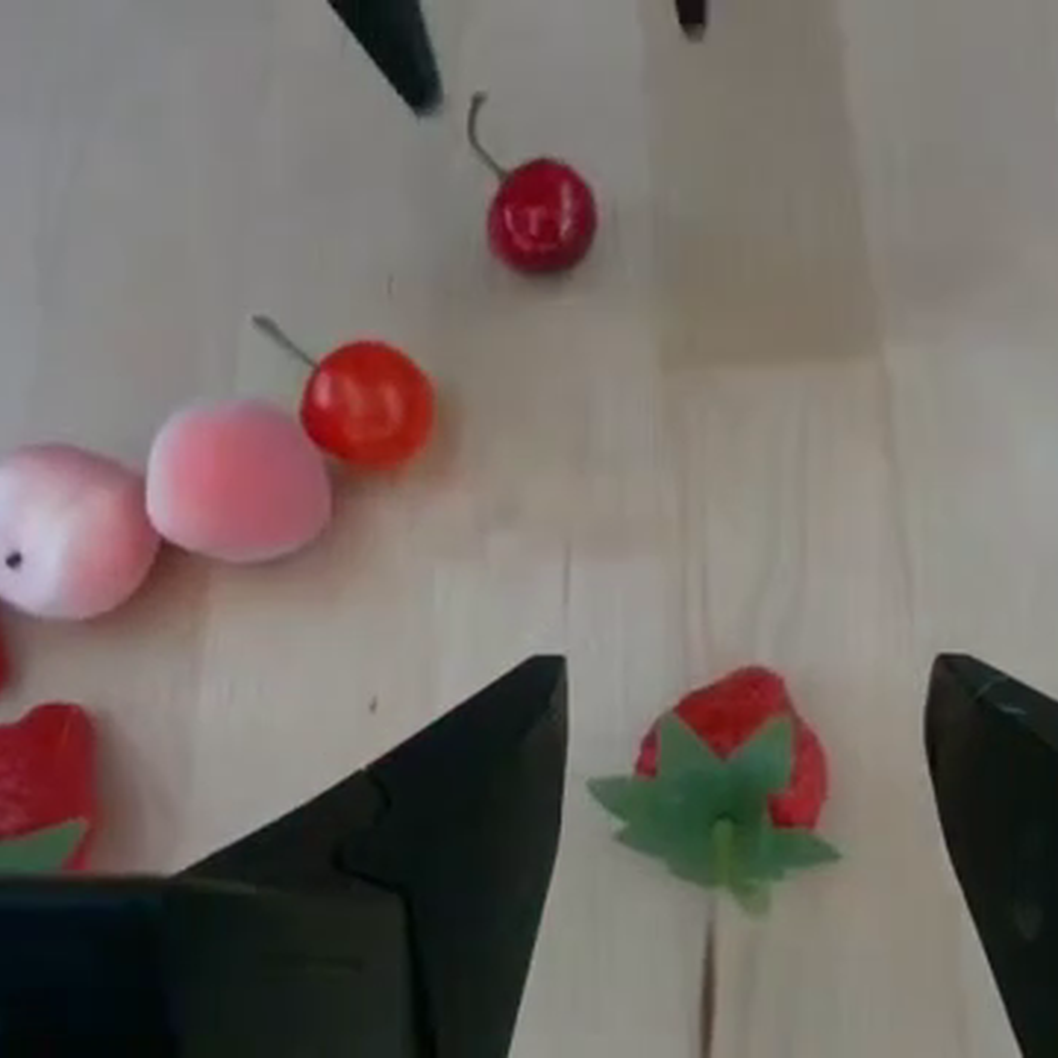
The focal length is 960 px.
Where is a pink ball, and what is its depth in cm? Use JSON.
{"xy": [236, 465], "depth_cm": 17.2}
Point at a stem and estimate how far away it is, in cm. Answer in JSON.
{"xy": [477, 98], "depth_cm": 22.9}
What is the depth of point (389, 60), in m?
0.155
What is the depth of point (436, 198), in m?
0.222
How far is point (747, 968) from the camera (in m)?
0.166
